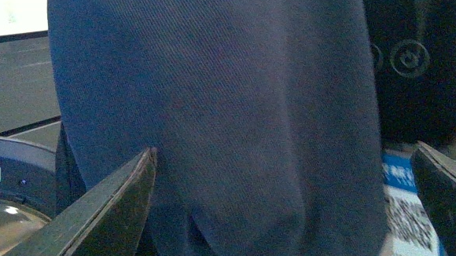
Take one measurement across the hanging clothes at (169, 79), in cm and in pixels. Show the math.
True span ≈ 13.7 cm
Endpoints: (56, 84), (372, 71)
Span in the image = √((372 − 56)² + (84 − 71)²) = 316 px
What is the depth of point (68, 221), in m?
0.067
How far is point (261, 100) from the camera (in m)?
0.113
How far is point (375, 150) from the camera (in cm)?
15.7
